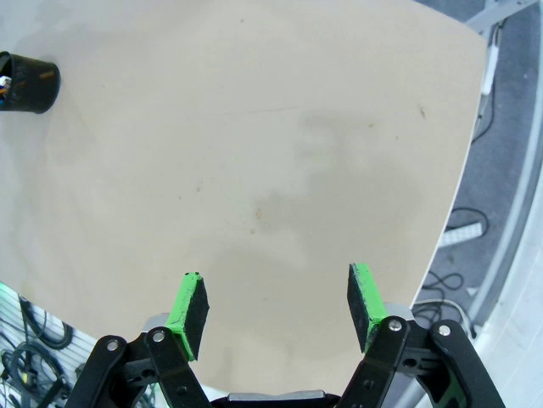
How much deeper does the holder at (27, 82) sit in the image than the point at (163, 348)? approx. 7.5 in
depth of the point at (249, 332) approx. 15.2 in
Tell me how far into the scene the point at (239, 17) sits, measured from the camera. approx. 12.2 in
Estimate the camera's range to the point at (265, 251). approx. 14.3 in
